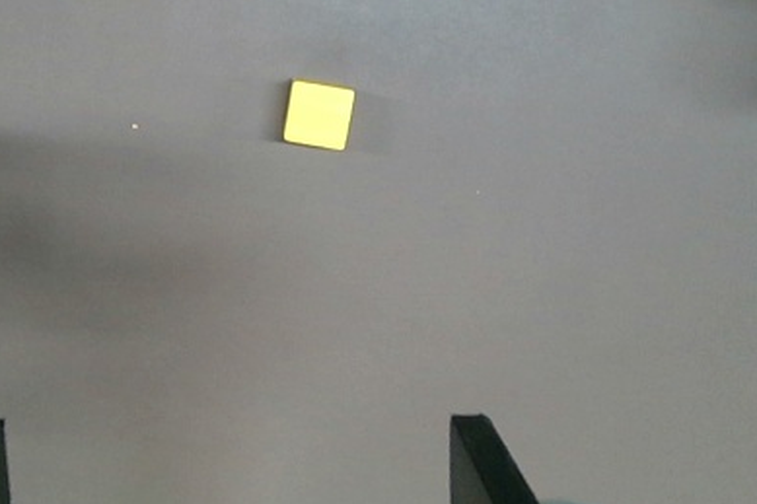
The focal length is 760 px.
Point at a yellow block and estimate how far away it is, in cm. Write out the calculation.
Location: (320, 109)
Endpoints: (289, 110), (349, 120)
Size in the image = sqrt((349 - 289)^2 + (120 - 110)^2) = 61 px
True size: about 4.8 cm
Distance from the camera = focal length * true size / size in the image = 760 * 4.8 / 61 = 59.8 cm
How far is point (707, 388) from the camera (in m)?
0.681
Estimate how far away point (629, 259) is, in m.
0.664
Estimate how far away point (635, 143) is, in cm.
64.9
